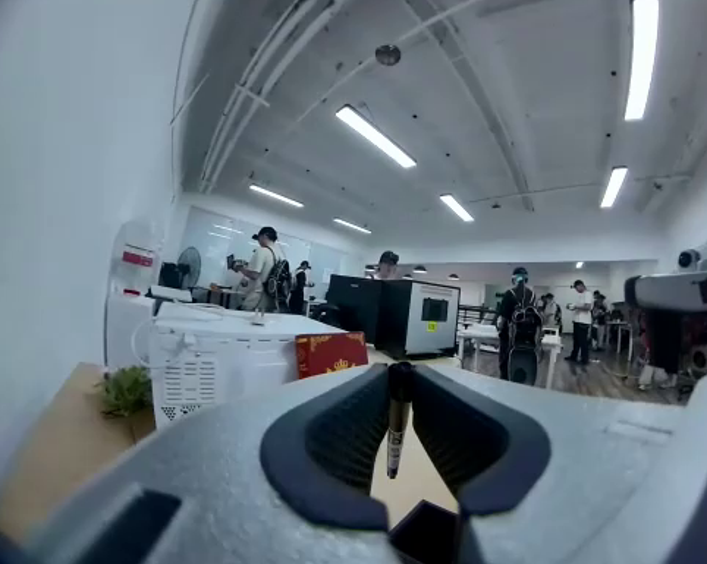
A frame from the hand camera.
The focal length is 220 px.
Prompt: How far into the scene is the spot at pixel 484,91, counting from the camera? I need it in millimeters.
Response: 1548

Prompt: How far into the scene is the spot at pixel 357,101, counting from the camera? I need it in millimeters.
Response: 2591

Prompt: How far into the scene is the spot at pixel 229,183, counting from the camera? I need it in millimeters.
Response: 4928

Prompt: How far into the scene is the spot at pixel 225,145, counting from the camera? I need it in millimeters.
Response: 2757

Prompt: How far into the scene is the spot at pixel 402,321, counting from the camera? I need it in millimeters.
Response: 1291

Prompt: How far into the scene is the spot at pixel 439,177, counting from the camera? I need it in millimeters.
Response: 4113

